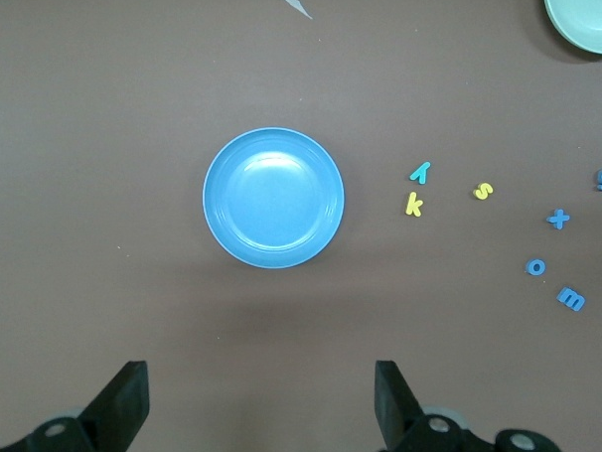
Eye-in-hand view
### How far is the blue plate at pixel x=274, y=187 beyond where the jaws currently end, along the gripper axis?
39.8 cm

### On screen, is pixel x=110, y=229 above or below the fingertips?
above

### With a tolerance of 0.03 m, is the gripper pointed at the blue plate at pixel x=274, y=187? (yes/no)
no

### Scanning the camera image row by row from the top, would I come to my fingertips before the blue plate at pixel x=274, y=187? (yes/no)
no

